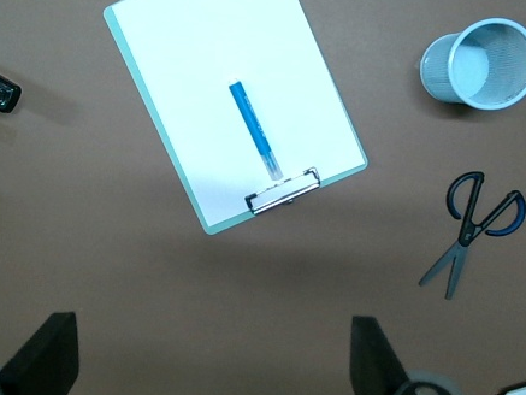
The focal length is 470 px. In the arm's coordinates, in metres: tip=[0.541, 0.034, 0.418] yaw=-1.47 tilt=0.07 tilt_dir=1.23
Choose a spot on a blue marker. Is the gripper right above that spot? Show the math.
Blue marker: pixel (237, 89)
Where the gripper would land: (257, 177)
Gap right in the picture ≈ -0.022 m
Gap up in the picture ≈ 0.108 m
Picture right, in the arm's axes = (cos(yaw), sin(yaw)) = (cos(-1.47), sin(-1.47)) = (0.101, -0.995)
Picture up, in the arm's axes = (-sin(yaw), cos(yaw)) = (0.995, 0.101)
Move = gap right × picture right + gap up × picture up = -0.022 × (0.101, -0.995) + 0.108 × (0.995, 0.101) = (0.105, 0.033) m
New position = tip + move = (0.541, 0.034) + (0.105, 0.033) = (0.646, 0.067) m
Length of the move = √(0.105² + 0.033²) = 0.110 m
Lined up (within 0.02 m)? 0.110 ≥ 0.02, so no
